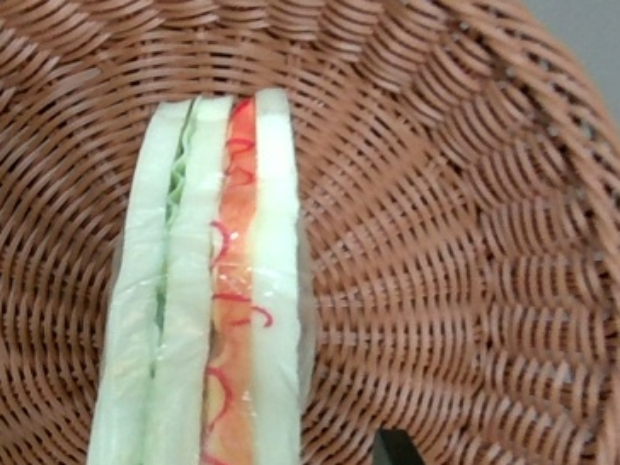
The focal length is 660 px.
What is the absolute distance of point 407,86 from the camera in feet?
0.79

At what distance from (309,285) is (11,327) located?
0.12 metres

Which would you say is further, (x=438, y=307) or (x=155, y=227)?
(x=438, y=307)

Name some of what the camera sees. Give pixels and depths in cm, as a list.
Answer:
- sandwich (203, 353): 16.2 cm

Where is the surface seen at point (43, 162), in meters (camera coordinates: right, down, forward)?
(-0.100, -0.026, 0.238)

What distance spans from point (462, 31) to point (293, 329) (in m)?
0.11

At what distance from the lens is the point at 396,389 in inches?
10.36

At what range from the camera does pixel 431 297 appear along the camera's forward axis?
10.23 inches

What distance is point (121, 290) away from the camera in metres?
0.17

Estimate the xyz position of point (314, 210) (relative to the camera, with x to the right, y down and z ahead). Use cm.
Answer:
(0.1, -0.8, 24.8)

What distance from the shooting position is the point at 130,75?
0.23m

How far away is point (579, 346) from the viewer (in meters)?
0.24

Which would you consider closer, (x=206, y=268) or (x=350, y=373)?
(x=206, y=268)

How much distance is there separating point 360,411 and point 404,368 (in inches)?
0.96

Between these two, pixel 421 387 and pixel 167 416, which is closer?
pixel 167 416

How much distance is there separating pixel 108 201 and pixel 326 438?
4.96 inches

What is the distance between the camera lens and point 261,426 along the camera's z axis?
0.15 meters

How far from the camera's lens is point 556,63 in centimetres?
20.8
